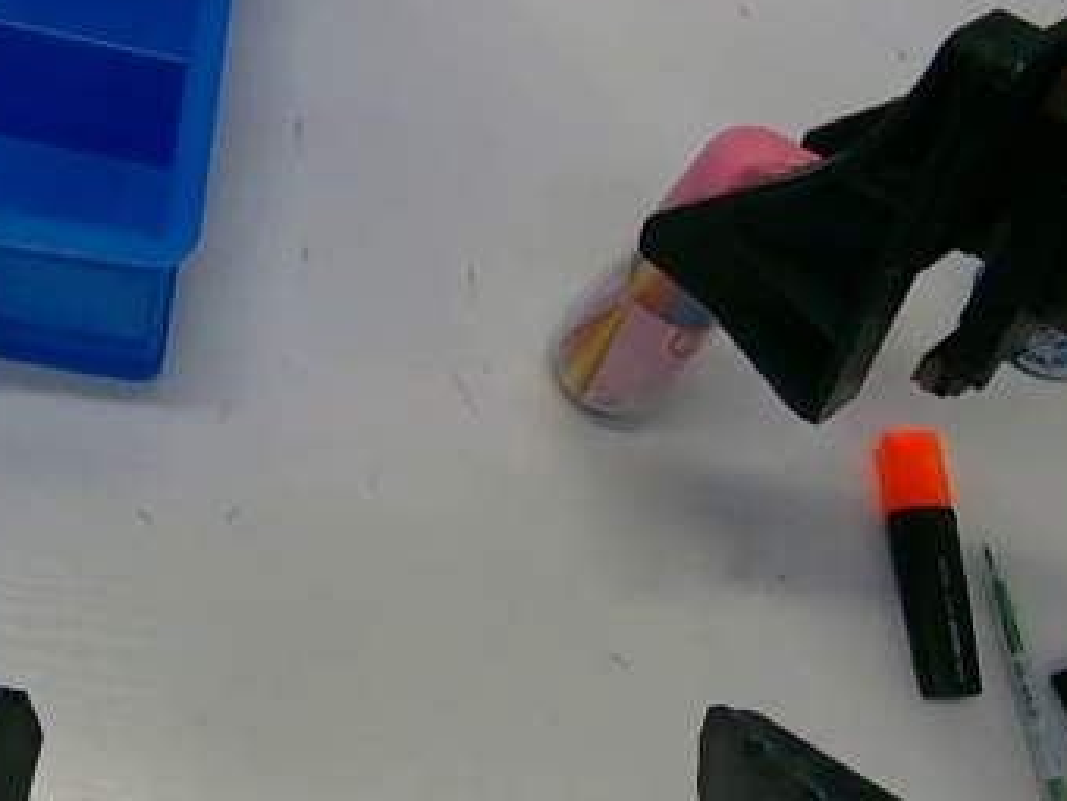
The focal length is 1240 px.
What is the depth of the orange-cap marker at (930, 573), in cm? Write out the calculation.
Physical size: about 10.5 cm
Edge pixels: (903, 432), (956, 700)
Apparent size = sqrt((956 - 903)^2 + (700 - 432)^2) = 273 px
Depth = focal length * physical size / apparent size = 1240 * 10.5 / 273 = 47.7 cm
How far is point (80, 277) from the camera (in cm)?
36.0
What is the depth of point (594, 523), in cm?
44.7
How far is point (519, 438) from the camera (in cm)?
45.0
